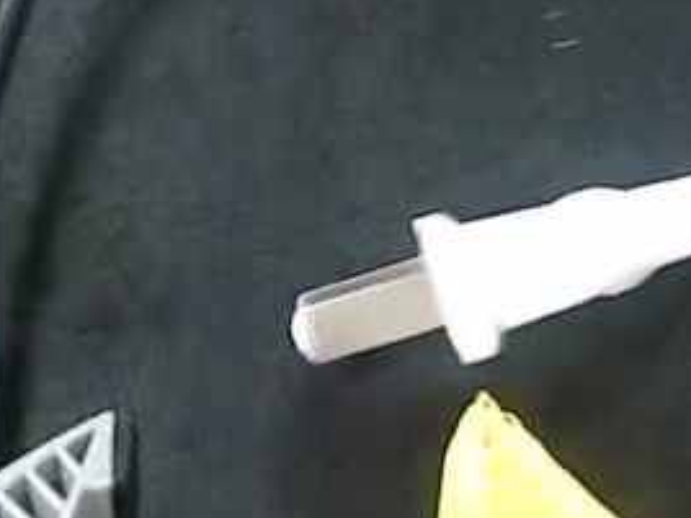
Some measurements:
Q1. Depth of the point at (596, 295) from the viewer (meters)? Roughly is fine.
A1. 0.13 meters.

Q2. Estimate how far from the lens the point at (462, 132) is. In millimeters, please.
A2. About 146 millimeters.

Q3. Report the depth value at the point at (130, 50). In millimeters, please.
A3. Roughly 156 millimeters.

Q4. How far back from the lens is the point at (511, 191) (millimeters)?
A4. It's about 144 millimeters away.

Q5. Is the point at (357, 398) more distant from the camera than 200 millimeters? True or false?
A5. False.

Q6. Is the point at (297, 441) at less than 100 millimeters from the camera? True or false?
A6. False.

